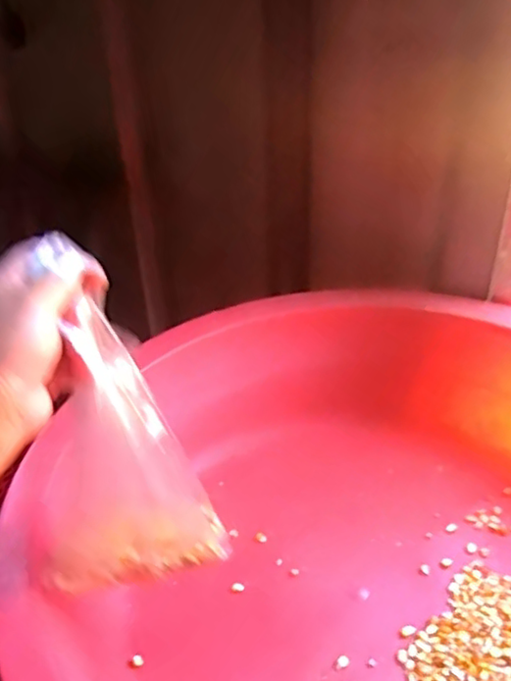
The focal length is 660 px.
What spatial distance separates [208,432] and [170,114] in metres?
0.379

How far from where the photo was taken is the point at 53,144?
0.878 metres

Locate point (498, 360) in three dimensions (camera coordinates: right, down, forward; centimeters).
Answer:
(25.4, 2.5, 72.1)

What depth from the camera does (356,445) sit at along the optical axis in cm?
75.9

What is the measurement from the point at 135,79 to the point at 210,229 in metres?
0.194

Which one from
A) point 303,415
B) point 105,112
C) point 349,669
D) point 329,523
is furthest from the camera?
point 105,112

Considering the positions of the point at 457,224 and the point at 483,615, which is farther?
the point at 457,224

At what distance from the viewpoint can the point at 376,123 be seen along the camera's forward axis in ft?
2.487

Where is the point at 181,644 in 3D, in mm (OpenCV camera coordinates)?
(-67, 282, 572)

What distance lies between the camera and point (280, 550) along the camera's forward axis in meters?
0.650

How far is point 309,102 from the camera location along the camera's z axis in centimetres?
77.5

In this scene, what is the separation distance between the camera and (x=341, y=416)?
0.761m

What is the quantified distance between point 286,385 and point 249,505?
5.78 inches

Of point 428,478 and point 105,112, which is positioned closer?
point 428,478

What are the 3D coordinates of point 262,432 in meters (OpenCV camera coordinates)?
(0.007, 0.109, 0.762)

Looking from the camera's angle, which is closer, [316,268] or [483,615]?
[483,615]

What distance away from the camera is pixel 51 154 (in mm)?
885

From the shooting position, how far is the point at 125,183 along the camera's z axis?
0.901 metres

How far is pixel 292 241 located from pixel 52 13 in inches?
14.77

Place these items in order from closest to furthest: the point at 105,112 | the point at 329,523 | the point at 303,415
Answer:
the point at 329,523
the point at 303,415
the point at 105,112

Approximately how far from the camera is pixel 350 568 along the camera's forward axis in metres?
0.633

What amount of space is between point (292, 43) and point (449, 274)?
0.964 ft

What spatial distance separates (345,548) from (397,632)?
102 mm
